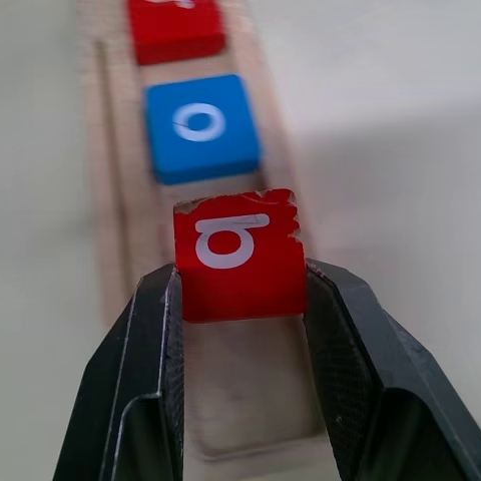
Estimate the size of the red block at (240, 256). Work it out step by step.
True span ≈ 3.0 cm
Endpoints: (177, 265), (303, 249)
Apparent span = √((303 − 177)² + (265 − 249)²) = 127 px
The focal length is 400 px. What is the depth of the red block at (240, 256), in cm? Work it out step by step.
Depth = focal length × true span ÷ apparent span = 400 × 3.0 ÷ 127 = 9.4 cm
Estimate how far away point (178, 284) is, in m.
0.09
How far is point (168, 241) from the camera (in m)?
0.11
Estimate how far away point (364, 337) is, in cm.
6.5
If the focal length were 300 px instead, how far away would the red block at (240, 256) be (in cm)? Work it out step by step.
Depth = focal length × true span ÷ apparent span = 300 × 3.0 ÷ 127 = 7.1 cm
